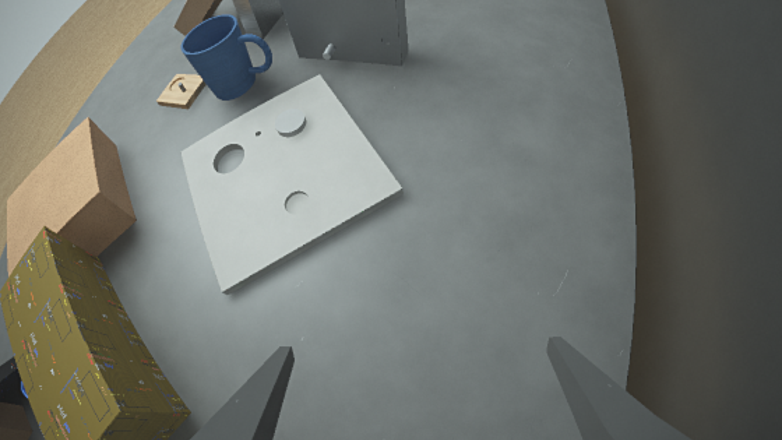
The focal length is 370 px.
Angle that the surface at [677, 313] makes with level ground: 90 deg
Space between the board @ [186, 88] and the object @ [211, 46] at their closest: 2.1 cm
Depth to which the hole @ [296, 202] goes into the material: 0.6 cm
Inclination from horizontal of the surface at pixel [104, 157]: 90 deg
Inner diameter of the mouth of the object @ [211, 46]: 7.8 cm
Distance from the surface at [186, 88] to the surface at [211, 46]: 8.1 cm
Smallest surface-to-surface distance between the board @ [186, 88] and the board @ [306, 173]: 9.0 cm
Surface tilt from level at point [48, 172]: 0 deg
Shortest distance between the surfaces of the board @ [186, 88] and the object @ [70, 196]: 9.7 cm
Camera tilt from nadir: 26 deg
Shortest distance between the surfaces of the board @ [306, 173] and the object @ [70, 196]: 9.4 cm
